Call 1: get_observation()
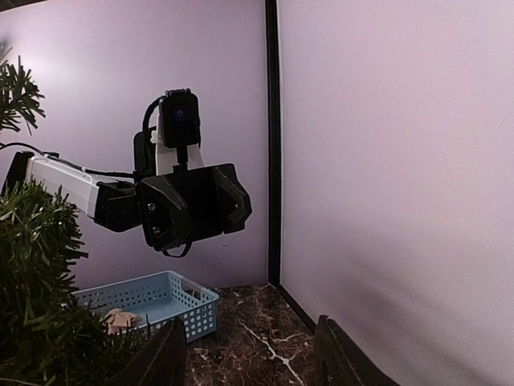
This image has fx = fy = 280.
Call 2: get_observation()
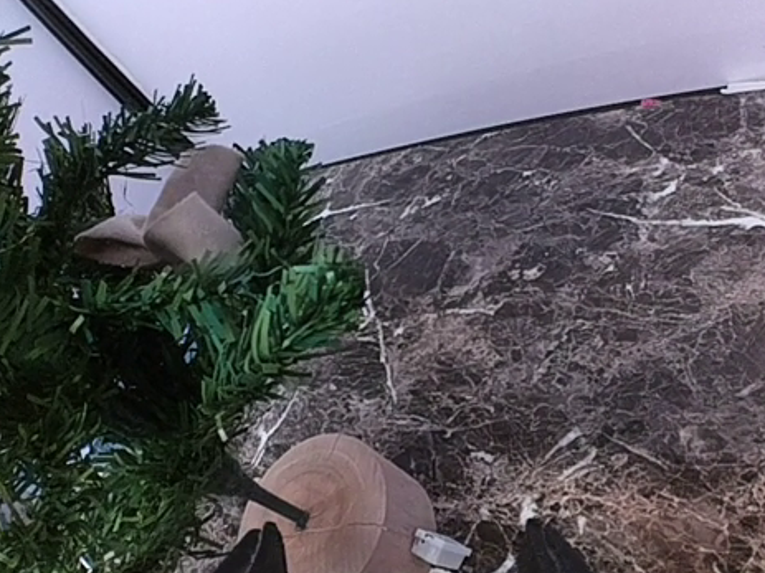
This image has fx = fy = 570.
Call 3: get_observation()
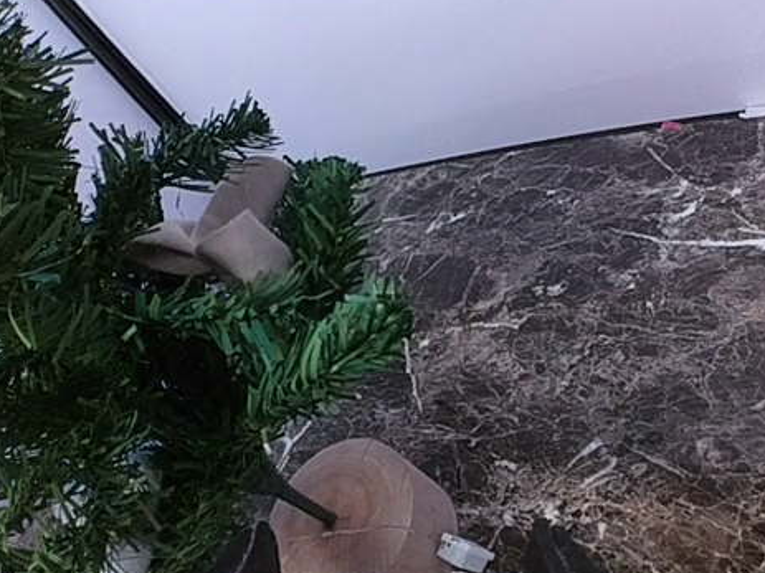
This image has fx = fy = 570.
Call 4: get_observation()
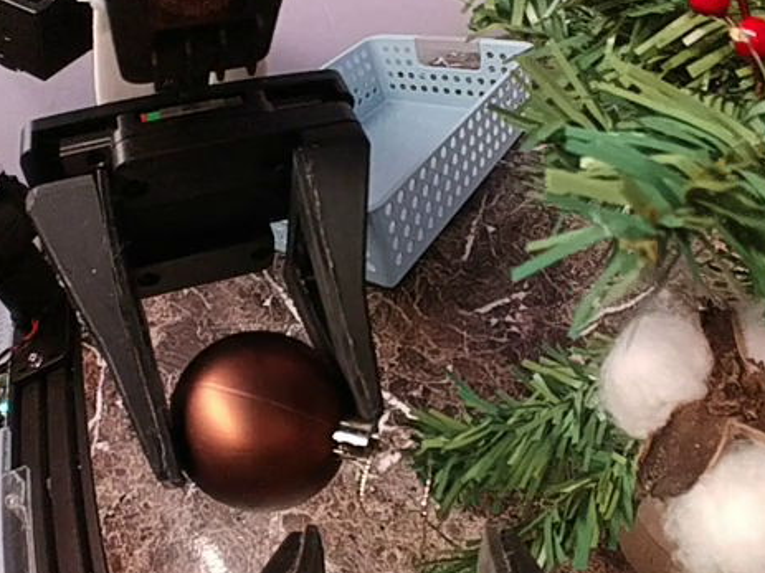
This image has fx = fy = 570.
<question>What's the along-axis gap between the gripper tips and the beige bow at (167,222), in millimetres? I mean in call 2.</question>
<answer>108 millimeters.</answer>
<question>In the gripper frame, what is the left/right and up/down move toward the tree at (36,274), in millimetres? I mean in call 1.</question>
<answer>Left by 85 millimeters, up by 23 millimeters.</answer>
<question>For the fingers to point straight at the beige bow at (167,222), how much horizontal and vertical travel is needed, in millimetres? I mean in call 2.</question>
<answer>Left by 80 millimeters, up by 23 millimeters.</answer>
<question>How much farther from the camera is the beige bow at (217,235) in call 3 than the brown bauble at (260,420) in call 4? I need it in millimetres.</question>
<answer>69 millimeters.</answer>
